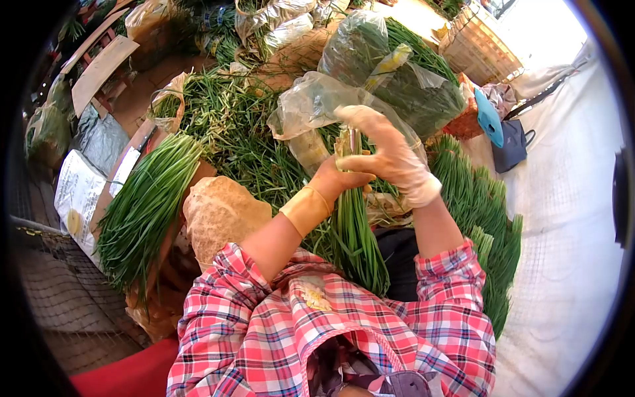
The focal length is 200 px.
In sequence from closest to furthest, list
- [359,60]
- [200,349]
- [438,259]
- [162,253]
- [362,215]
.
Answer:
1. [200,349]
2. [438,259]
3. [362,215]
4. [162,253]
5. [359,60]

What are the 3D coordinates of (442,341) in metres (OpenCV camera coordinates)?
(0.148, 0.173, 0.165)

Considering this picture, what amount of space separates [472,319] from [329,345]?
0.595 feet

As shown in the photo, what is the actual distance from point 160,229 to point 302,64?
100.3 centimetres

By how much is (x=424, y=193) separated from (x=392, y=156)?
0.065 metres

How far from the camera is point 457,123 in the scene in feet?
3.330

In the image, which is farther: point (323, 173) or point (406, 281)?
point (406, 281)

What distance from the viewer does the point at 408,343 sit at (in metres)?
0.176

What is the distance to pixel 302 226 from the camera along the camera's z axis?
29.1 cm

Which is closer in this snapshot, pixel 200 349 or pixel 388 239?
pixel 200 349

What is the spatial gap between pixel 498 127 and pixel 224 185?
1443mm

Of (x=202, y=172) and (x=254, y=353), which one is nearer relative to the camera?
(x=254, y=353)

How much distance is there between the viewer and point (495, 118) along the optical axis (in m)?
0.843

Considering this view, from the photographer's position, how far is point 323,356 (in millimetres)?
166

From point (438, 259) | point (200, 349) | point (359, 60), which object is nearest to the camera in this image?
point (200, 349)

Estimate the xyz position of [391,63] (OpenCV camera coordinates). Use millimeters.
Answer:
(228, -430, 517)

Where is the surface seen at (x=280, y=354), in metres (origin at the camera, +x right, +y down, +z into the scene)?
(-0.039, 0.158, 0.157)

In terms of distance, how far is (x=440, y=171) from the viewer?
0.808 metres

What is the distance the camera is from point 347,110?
278mm

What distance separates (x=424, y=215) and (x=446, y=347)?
18.3 centimetres

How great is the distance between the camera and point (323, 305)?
234 mm

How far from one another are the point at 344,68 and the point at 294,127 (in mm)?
329

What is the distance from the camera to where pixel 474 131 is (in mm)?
1026
